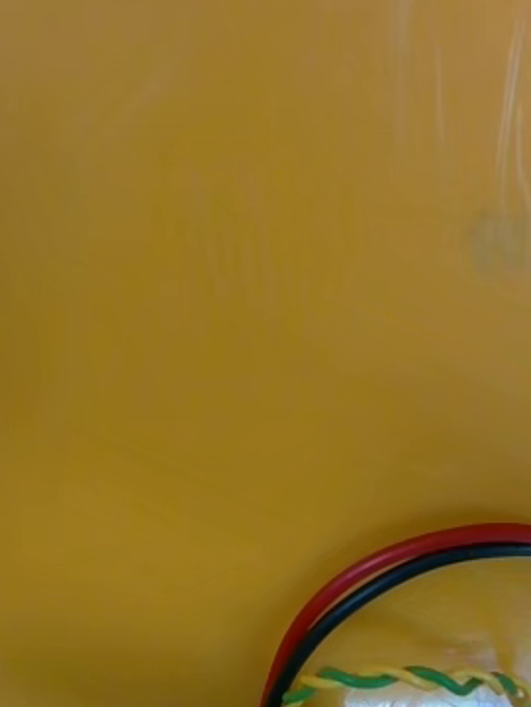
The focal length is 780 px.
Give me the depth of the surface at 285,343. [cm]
8.0 centimeters
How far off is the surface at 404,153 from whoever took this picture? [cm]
7.6 centimeters
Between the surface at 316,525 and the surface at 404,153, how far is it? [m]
0.040 meters
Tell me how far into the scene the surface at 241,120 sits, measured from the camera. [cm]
7.5 centimeters
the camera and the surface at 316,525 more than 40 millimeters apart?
yep
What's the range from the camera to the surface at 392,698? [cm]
9.1 centimeters
